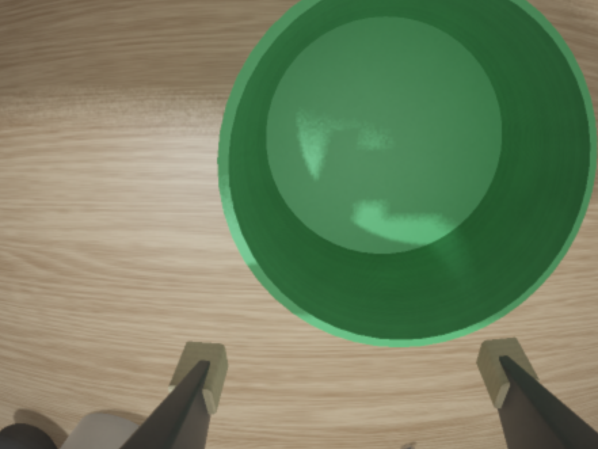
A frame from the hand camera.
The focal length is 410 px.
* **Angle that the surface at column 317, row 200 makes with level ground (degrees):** 0
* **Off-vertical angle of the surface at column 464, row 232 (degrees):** 10
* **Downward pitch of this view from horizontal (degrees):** 69
